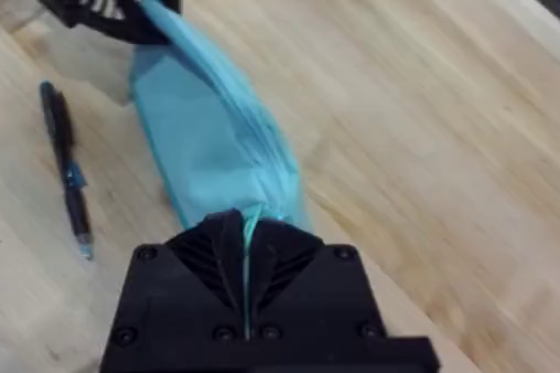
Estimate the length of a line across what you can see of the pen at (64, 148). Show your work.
Physical span ≈ 14.1 cm
Opposite edges: (48, 82), (91, 257)
Span in pixels = √((91 − 48)² + (257 − 82)²) = 180 px
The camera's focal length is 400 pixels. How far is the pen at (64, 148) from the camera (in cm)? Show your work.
Distance from the camera = focal length × physical span ÷ span in pixels = 400 × 14.1 ÷ 180 = 31.3 cm
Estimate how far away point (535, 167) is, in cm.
34.5
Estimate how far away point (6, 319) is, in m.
0.273
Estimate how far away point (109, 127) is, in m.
0.319
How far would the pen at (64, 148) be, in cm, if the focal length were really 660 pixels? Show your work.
Distance from the camera = focal length × physical span ÷ span in pixels = 660 × 14.1 ÷ 180 = 51.7 cm
